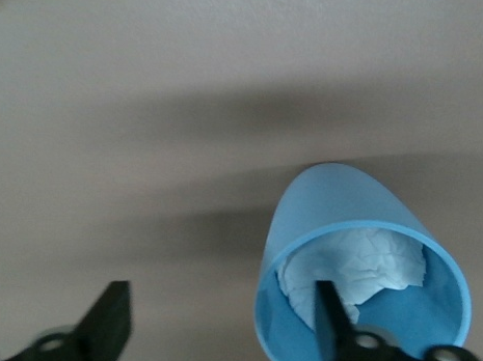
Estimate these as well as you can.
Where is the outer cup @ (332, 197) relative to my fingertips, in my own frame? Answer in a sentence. Using the gripper's own axes, the move from the fingertips to the outer cup @ (332, 197) is 4.7 cm to the right, 3.9 cm up and 1.1 cm forward.
